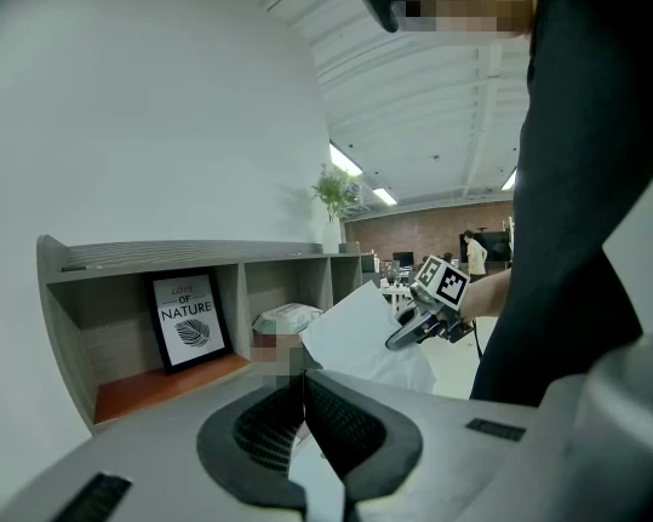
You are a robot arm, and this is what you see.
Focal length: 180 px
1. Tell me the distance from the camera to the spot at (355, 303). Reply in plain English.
Roughly 37.6 centimeters from the viewpoint.
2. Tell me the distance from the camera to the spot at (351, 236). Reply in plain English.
486.4 centimeters, roughly.
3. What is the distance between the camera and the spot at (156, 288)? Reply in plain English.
Approximately 26.7 centimeters.
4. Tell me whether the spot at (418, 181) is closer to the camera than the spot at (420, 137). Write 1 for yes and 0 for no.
0
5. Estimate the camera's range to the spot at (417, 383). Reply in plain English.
The depth is 33.2 centimeters.
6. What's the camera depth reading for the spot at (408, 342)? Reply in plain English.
It's roughly 32.2 centimeters from the lens.
